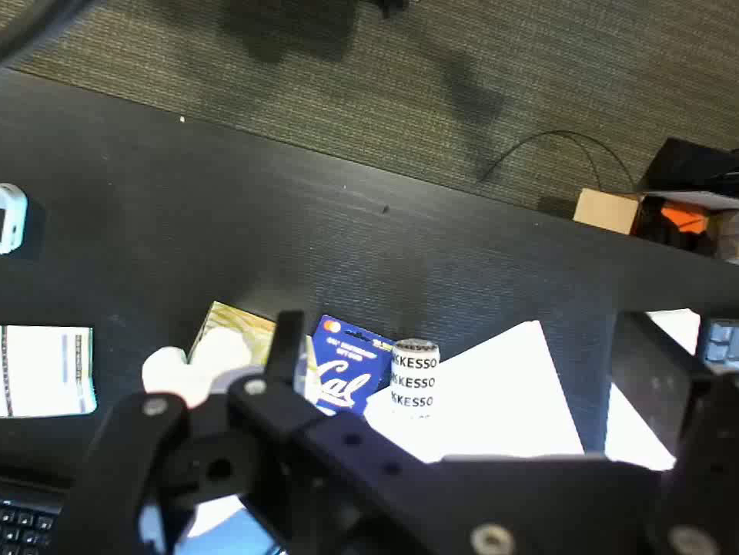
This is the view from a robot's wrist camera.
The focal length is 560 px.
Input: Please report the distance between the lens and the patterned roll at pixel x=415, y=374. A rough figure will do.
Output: 60 cm
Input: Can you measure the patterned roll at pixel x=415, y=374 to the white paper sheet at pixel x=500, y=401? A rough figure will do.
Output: 14 cm
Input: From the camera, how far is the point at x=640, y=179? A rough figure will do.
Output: 142 cm
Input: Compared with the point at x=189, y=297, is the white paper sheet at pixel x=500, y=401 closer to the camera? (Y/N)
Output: N
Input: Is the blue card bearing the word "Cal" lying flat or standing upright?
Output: The card is lying flat on the table.
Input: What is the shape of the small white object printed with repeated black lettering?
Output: It is cylindrical, like a small roll.
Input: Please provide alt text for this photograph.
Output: A view past a dark gripper shows a black table holding papers, a blue gift card and other small items, with a carpeted floor beyond.
